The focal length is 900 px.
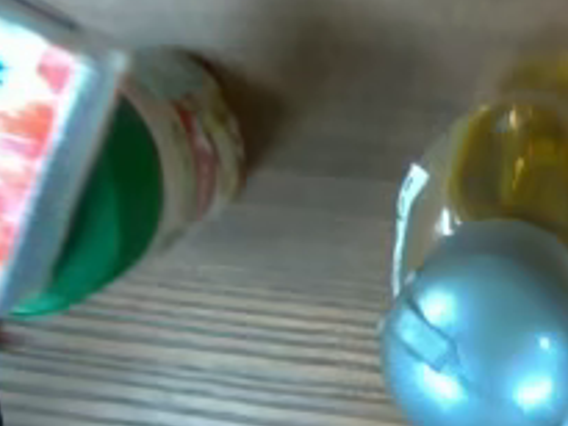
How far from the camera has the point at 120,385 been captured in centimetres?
35.9

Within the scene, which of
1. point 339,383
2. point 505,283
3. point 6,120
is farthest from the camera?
point 339,383

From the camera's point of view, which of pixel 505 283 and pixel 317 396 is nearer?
pixel 505 283

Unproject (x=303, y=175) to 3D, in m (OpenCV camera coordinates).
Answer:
(0.008, -0.013, 0.310)

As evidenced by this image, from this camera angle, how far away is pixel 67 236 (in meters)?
0.242

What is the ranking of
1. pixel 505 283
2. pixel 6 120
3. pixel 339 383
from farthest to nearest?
pixel 339 383
pixel 6 120
pixel 505 283

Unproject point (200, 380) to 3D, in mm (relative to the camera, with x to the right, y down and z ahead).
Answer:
(-28, 60, 346)

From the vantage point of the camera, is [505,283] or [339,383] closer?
[505,283]

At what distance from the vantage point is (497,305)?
127 millimetres

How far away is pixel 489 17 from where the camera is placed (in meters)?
0.272

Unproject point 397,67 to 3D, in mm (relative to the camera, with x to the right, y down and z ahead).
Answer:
(37, -47, 287)

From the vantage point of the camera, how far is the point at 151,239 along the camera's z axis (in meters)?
0.259

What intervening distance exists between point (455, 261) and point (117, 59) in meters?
0.117

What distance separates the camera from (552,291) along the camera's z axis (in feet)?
0.421

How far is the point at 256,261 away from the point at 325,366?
44 millimetres

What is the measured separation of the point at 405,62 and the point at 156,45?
0.089m

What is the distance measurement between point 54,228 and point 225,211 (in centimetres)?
9.8

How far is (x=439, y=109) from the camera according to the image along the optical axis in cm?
28.6

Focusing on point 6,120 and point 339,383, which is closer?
point 6,120

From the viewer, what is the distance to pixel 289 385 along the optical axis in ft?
1.095

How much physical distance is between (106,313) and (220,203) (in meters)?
0.076

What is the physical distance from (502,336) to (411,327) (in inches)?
0.54

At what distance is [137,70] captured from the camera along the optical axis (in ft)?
0.898
